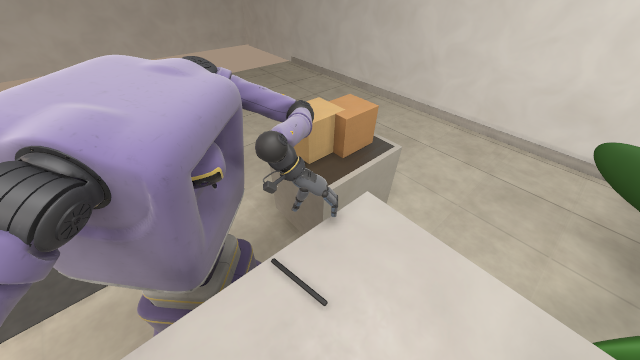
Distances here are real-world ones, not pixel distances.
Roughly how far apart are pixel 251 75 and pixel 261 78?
23.8 cm

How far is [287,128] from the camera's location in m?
0.58

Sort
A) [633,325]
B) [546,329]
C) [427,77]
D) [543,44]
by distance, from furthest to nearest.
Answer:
[427,77] → [543,44] → [633,325] → [546,329]

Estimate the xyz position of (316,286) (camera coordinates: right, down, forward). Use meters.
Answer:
(-0.008, 0.229, 0.527)

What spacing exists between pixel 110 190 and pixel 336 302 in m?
0.45

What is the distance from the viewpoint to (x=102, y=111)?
0.39m

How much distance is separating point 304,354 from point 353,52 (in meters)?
3.87

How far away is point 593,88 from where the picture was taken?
1984mm

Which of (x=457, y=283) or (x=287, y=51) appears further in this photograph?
(x=287, y=51)

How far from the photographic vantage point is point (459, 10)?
2430mm

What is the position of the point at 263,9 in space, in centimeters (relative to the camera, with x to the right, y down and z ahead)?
(-109.1, -329.2, 473.6)

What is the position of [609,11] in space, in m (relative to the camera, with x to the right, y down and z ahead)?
(2.090, -1.216, 1.771)

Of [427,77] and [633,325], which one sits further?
[427,77]

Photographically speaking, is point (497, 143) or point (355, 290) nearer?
point (355, 290)

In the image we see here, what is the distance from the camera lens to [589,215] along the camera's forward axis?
183.9 cm

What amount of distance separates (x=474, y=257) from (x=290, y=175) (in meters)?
1.53

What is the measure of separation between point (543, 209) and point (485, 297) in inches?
75.92

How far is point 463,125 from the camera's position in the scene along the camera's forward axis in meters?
2.84

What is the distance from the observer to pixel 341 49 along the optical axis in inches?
146.87

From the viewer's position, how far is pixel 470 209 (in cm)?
186.6

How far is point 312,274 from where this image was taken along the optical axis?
54.7cm

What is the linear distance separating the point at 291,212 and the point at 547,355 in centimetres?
129.8

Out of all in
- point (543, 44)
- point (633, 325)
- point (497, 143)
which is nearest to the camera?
point (633, 325)
